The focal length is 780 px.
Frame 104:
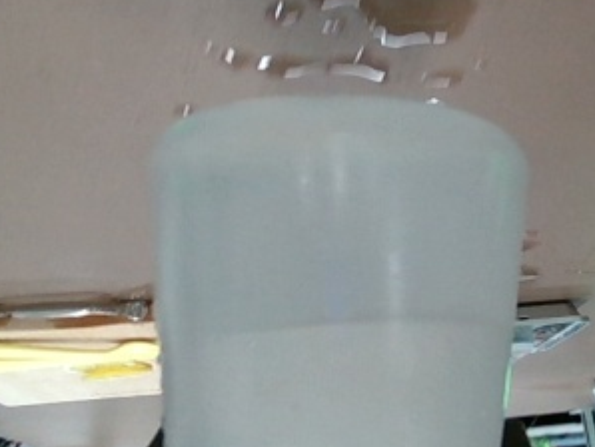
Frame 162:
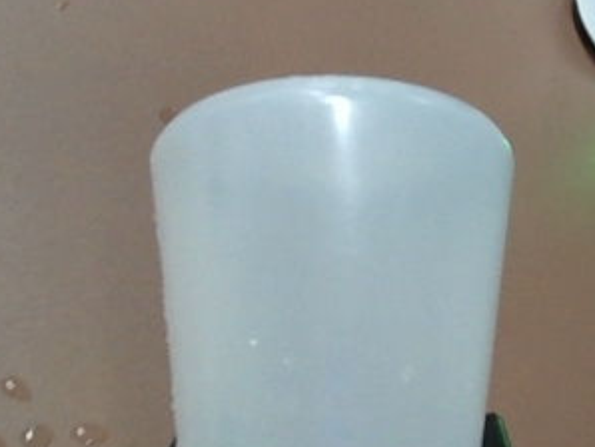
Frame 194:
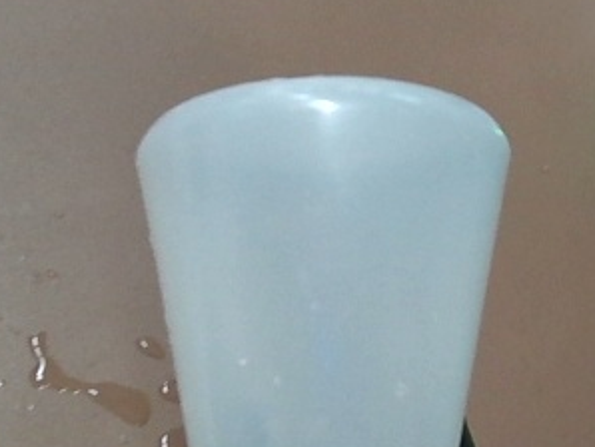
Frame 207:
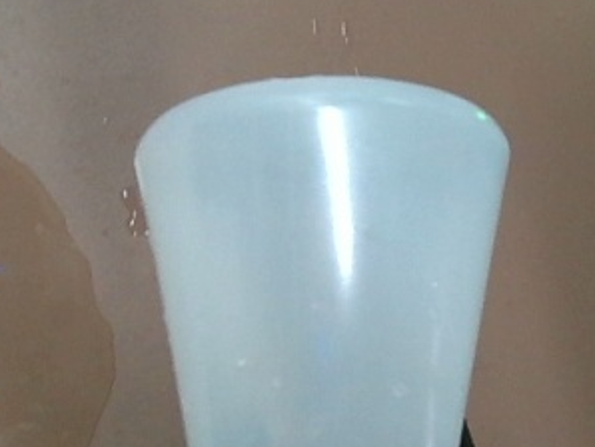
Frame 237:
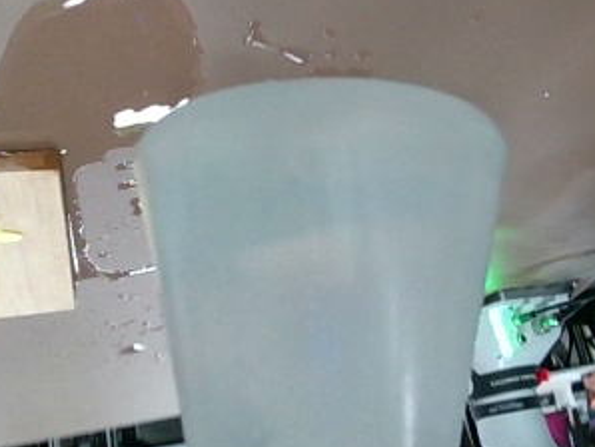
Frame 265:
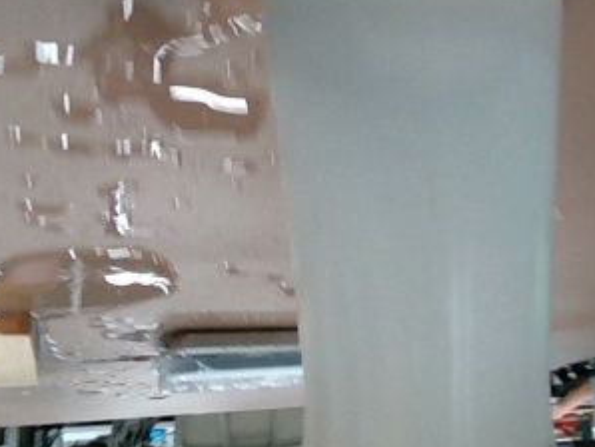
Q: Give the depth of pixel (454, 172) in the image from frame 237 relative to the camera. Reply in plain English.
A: 12.7 cm, roughly.
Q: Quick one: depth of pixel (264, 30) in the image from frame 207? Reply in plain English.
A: The depth is 42.4 cm.
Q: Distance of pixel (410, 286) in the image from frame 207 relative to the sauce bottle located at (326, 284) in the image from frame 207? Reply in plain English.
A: roughly 1.3 cm
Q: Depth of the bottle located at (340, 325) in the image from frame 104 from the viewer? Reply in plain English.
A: I'd estimate 11.8 cm.
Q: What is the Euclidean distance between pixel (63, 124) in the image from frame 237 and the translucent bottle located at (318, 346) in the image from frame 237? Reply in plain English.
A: roughly 41.4 cm
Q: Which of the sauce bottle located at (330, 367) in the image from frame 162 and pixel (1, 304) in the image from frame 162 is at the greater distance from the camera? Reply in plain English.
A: Pixel (1, 304) in the image from frame 162 is farther.
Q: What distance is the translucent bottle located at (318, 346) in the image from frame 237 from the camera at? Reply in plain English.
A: About 12.6 cm from the camera.
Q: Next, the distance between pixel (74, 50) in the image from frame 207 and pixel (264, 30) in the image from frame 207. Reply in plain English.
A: They're about 9.9 cm apart.
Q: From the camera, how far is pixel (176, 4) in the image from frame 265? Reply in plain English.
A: It's about 19.4 cm away.
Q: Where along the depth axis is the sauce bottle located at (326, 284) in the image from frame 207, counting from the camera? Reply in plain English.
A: It's about 12.2 cm away.
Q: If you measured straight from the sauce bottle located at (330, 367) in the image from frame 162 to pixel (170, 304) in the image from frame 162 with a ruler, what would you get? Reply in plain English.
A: I'd say 3.3 cm.
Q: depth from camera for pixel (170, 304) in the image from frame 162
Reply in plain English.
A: The camera is 13.7 cm from pixel (170, 304) in the image from frame 162.
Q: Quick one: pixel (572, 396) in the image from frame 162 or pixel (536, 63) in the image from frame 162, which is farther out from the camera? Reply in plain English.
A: Pixel (536, 63) in the image from frame 162 is deeper.
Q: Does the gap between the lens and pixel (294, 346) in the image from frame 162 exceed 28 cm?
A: No.
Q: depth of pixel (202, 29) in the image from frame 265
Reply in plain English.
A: It's roughly 20.5 cm from the lens.
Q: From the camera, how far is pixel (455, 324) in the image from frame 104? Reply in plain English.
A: It's about 12.2 cm away.
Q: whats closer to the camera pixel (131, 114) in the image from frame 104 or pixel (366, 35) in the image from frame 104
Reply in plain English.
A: The closer one is pixel (366, 35) in the image from frame 104.
